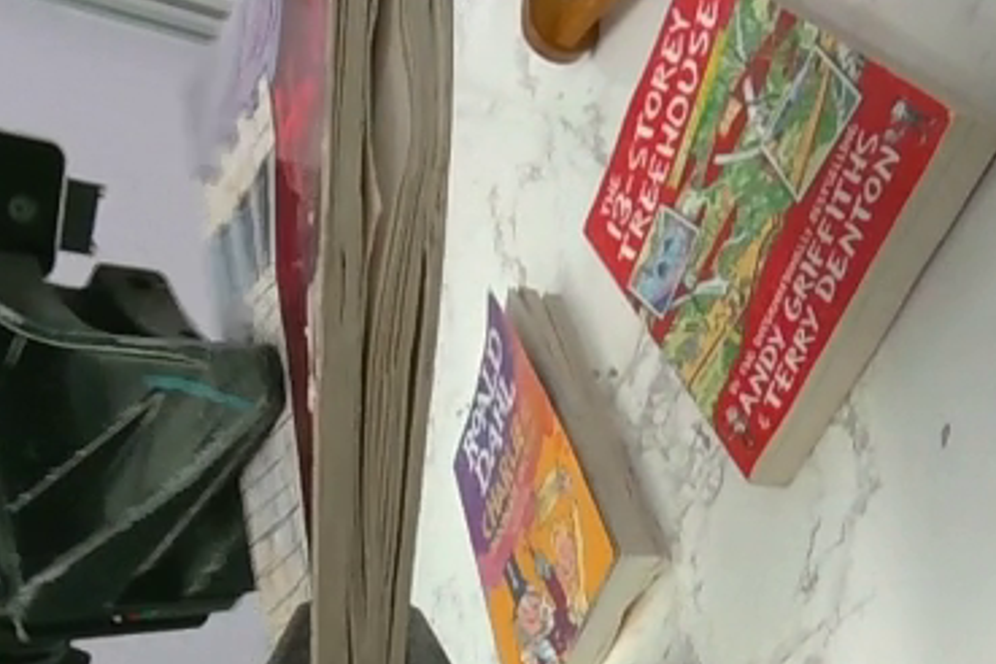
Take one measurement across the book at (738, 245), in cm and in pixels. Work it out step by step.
True size: about 12.7 cm
Edge pixels: (673, 364), (851, 41)
Size in pixels = sqrt((851 - 673)^2 + (364 - 41)^2) = 369 px
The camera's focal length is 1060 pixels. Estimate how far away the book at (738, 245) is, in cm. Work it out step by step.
Distance from the camera = focal length * true size / size in pixels = 1060 * 12.7 / 369 = 36.5 cm
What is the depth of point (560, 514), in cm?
46.7
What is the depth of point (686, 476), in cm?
42.1
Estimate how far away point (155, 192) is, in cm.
86.7
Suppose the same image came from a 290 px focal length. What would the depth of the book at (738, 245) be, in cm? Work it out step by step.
Distance from the camera = focal length * true size / size in pixels = 290 * 12.7 / 369 = 10.0 cm
